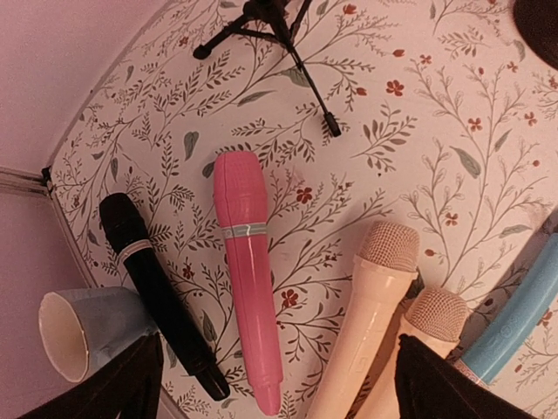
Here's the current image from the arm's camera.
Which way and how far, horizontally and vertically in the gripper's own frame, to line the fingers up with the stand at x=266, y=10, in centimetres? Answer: It's 0.9 cm left and 14.0 cm up.
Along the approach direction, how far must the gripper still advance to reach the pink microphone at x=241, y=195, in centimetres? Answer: About 14.8 cm, forward only.
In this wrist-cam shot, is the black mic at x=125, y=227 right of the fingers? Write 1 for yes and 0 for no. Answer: 0
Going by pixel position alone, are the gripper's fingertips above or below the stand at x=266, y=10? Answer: The gripper's fingertips appear below the stand at x=266, y=10 in the picture.
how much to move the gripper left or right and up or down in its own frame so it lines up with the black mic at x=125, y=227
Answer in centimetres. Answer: It's 15.3 cm left and 4.9 cm down.
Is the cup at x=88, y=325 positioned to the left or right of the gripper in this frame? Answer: For the cup at x=88, y=325, it's left.
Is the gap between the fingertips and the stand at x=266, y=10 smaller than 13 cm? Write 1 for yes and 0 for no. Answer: 0
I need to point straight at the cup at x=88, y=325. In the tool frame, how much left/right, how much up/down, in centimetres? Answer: Go 15.0 cm left and 8.1 cm down.
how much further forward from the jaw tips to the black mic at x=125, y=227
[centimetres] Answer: Around 17.3 cm forward.
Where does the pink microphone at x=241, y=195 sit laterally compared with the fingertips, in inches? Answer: 1.1 in left, roughly.
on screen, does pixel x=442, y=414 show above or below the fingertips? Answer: In the image, pixel x=442, y=414 is below the fingertips.
